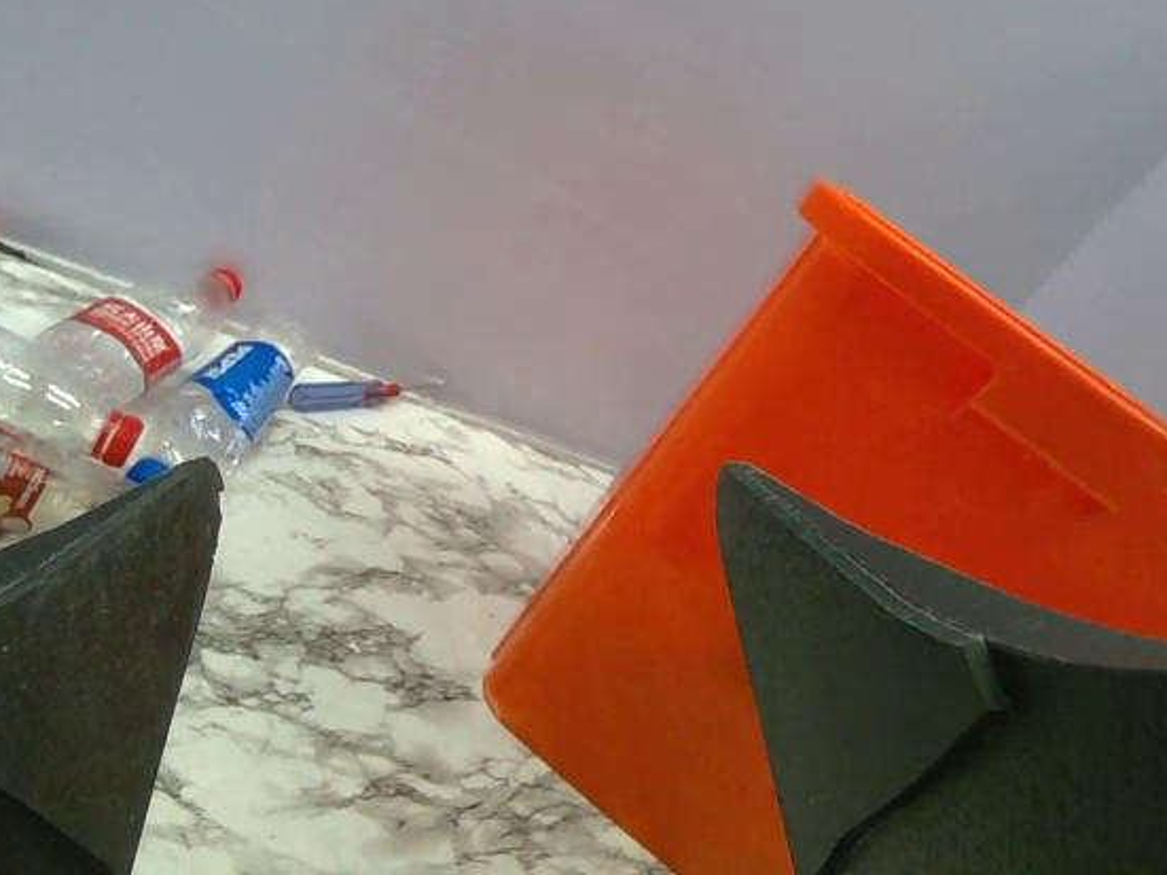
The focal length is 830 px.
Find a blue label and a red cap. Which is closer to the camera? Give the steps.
Blue label: at (250, 376), depth: about 60.5 cm
Red cap: at (123, 429), depth: about 49.6 cm
Comparison: 49.6 < 60.5
Closer to the camera: red cap
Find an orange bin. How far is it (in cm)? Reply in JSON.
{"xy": [882, 386], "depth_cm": 39.4}
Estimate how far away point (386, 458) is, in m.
0.71
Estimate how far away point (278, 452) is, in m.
0.63
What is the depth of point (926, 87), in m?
0.77
